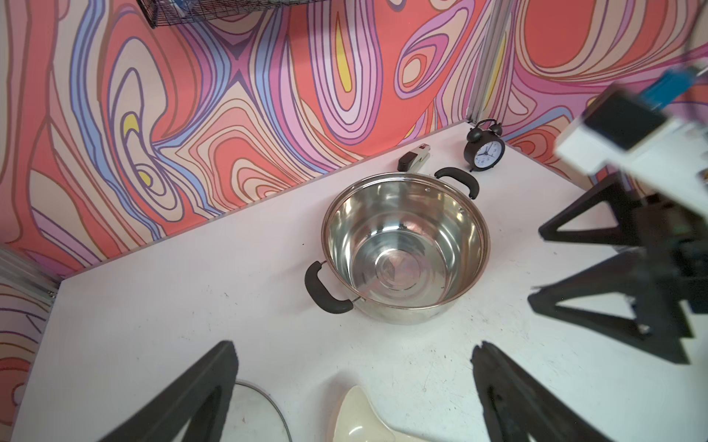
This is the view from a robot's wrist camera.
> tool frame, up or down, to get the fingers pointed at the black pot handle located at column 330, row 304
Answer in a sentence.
Shift down.
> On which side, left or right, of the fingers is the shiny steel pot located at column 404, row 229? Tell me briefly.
Confirmed: right.
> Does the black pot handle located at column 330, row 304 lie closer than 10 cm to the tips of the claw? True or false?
false
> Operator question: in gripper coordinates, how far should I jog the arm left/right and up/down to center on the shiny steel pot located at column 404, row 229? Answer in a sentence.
Move 10.3 cm to the right and 16.7 cm down.
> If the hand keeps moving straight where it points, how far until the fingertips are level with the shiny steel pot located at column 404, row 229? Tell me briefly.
39.0 cm in the pointing direction.
